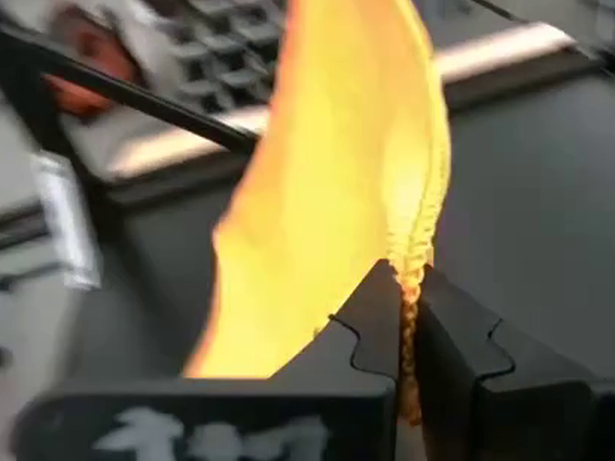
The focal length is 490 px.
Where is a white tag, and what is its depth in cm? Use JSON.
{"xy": [70, 228], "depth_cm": 52.0}
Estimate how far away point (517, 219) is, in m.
0.479
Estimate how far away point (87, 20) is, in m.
2.557
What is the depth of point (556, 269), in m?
0.423
